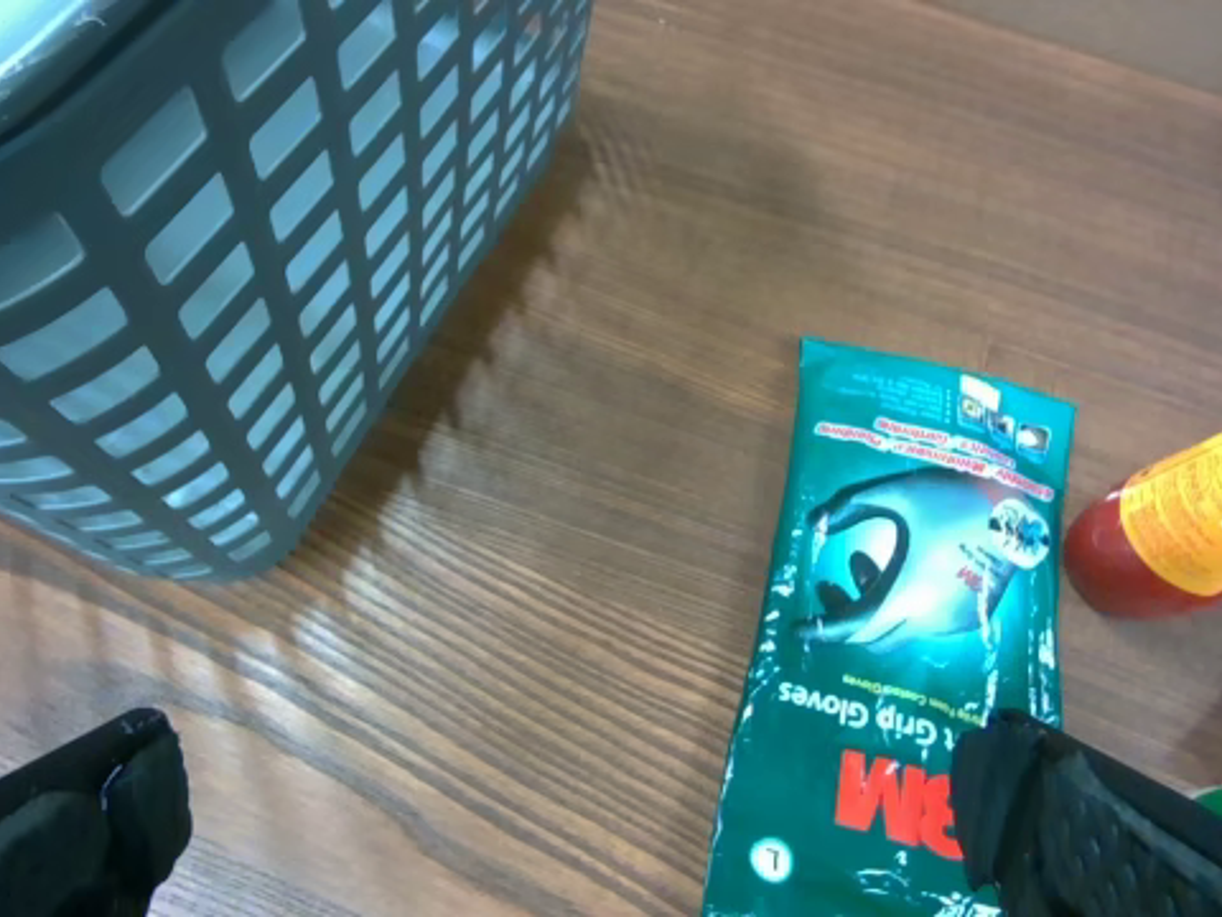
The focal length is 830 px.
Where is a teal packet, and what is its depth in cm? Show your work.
Position in the image: (905, 635)
Edges: (758, 627), (1056, 682)
Span in pixels = √((1056 - 758)² + (682 - 627)²) = 303 px
Actual span ≈ 12.9 cm
Distance = focal length · actual span / span in pixels = 830 · 12.9 / 303 = 35.3 cm
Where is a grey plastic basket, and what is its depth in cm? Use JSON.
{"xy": [108, 314], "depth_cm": 17.1}
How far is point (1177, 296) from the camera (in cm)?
47.5
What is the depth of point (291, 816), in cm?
32.5
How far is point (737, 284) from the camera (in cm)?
45.8
